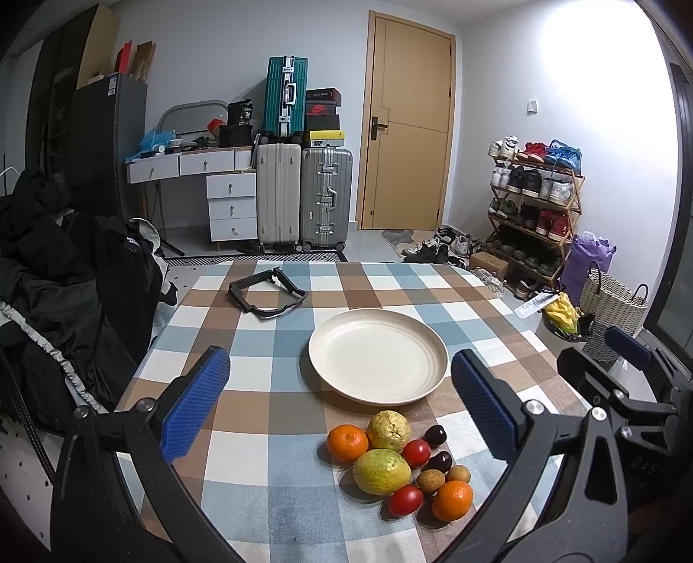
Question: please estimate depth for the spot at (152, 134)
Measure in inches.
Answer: 56.1 in

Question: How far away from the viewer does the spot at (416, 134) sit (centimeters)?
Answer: 222.1 cm

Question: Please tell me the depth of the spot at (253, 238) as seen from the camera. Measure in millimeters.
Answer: 1826 mm

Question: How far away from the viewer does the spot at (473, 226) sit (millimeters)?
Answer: 2287 mm

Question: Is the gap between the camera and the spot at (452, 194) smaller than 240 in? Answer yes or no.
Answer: yes

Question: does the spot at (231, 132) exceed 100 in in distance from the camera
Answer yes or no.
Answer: no

